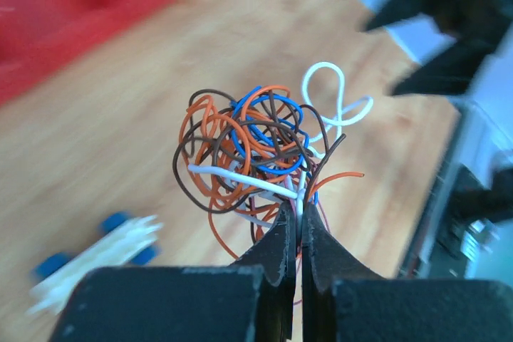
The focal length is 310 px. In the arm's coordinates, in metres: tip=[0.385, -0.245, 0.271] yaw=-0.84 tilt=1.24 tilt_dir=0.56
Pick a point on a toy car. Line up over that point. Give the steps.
Toy car: pixel (125, 246)
Spot straight below the gripper: (203, 247)
Gap right in the image ~ -0.082 m
Gap up in the image ~ -0.004 m
Image right, in the arm's axes = (cos(yaw), sin(yaw)) = (cos(-0.84), sin(-0.84)) = (0.667, -0.745)
Image up, in the arm's axes = (-sin(yaw), cos(yaw)) = (0.745, 0.667)
Move = gap right * image right + gap up * image up = -0.082 * (0.667, -0.745) + (-0.004) * (0.745, 0.667) = (-0.058, 0.058) m
New position = tip + move = (0.385, -0.245) + (-0.058, 0.058) = (0.327, -0.187) m
Length of the move = sqrt((-0.058)**2 + 0.058**2) = 0.082 m
Lined up already (within 0.02 m)? 0.082 >= 0.02, so no
